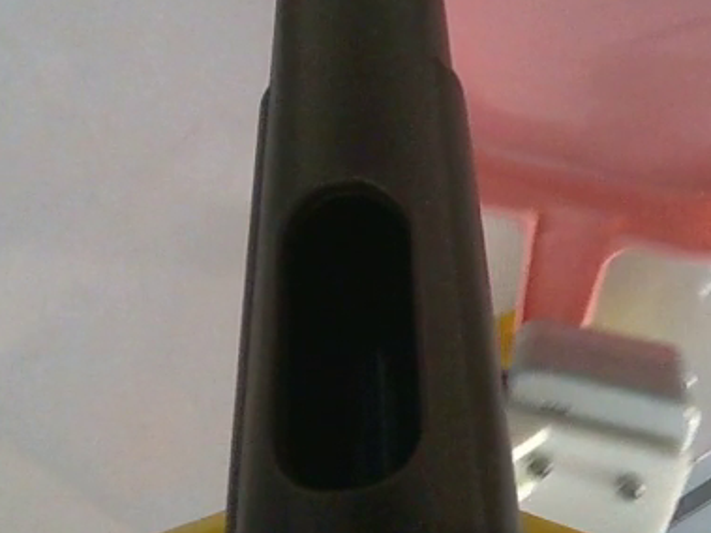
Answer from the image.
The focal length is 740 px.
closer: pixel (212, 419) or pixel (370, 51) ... Pixel (370, 51)
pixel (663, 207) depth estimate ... 23.8 centimeters
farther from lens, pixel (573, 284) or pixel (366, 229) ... Pixel (573, 284)
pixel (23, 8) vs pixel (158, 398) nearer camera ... Pixel (23, 8)
